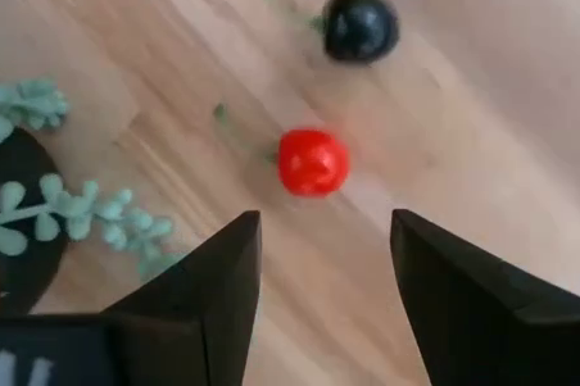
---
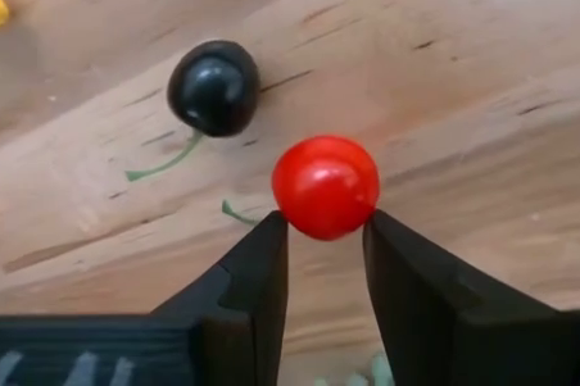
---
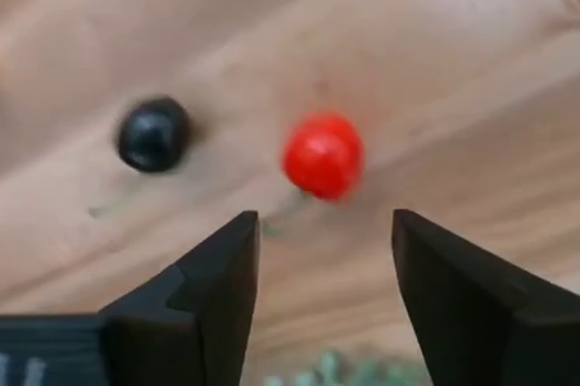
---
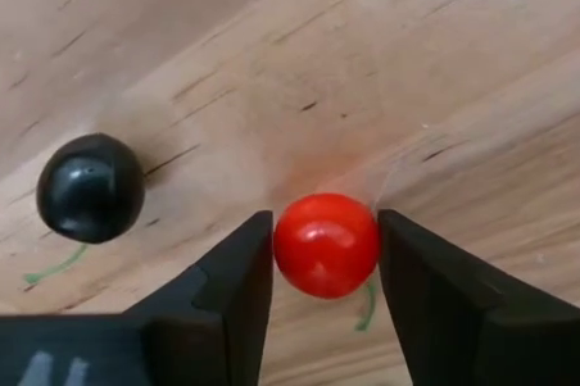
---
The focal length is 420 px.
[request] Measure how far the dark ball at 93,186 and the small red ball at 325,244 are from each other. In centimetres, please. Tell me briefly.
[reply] approx 5.4 cm
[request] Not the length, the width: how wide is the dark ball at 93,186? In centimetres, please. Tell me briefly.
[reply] Approximately 2.3 cm.
